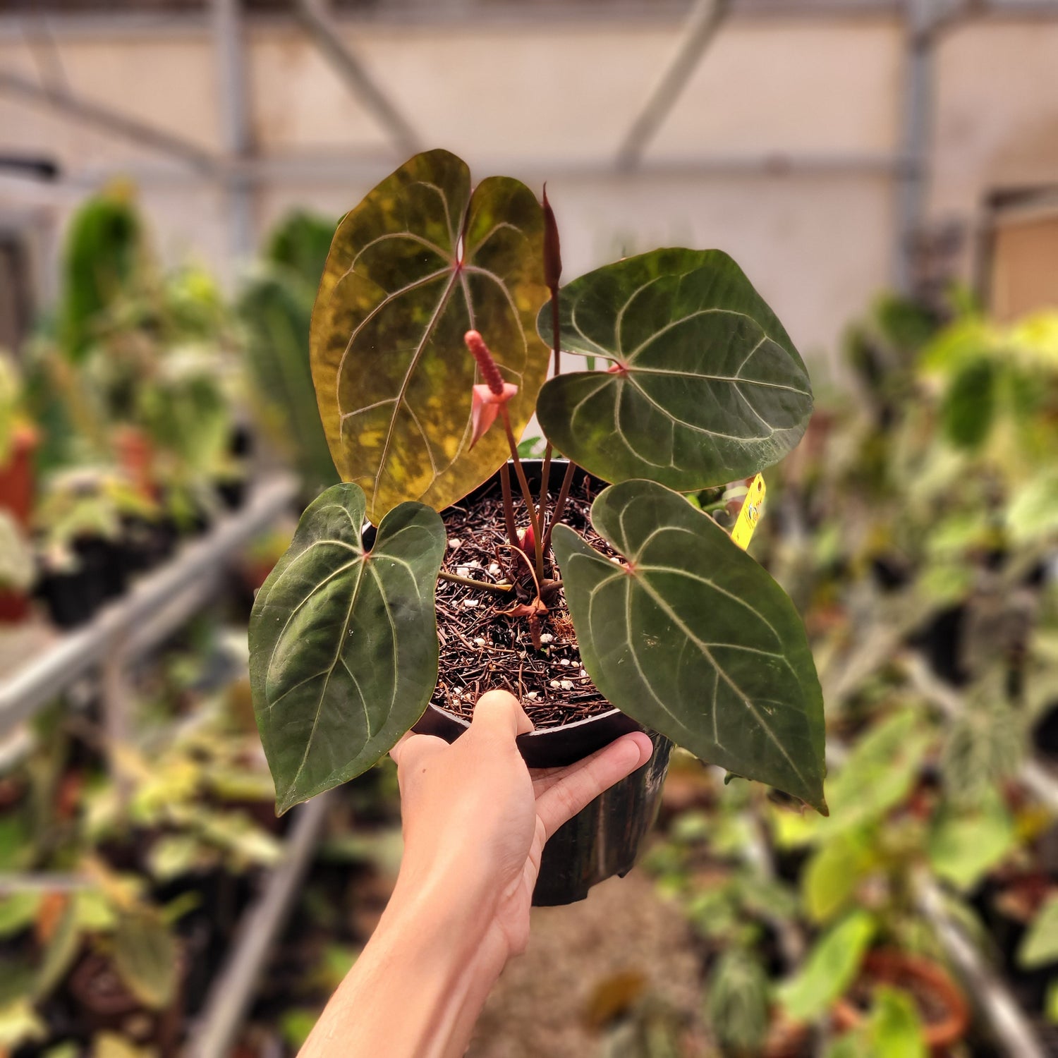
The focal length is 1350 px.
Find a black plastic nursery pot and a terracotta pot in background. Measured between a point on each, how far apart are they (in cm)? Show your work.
Black plastic nursery pot: at (567, 745), depth ~ 73.9 cm
Terracotta pot in background: at (920, 988), depth ~ 236.2 cm
Difference in the image plane ~ 95.6 cm
Depth difference = 236.2 - 73.9 = 162.3 cm
Total distance = sqrt(difference in the image plane**2 + depth difference**2) = sqrt(95.6**2 + 162.3**2) = 188.4 cm
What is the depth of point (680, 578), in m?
0.69
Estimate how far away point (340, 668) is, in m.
0.69
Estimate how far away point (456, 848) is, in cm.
66.1
